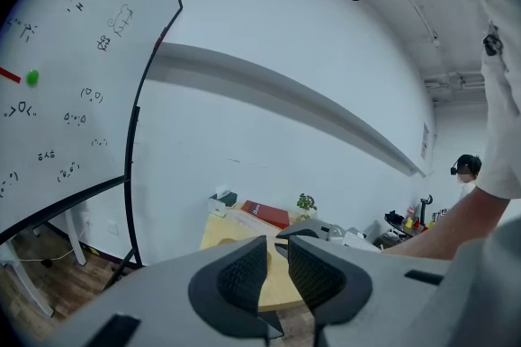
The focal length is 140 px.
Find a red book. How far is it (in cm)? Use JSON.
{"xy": [277, 217], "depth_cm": 66.7}
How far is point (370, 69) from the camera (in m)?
0.77
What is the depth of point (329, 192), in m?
1.04
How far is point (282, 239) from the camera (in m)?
0.26
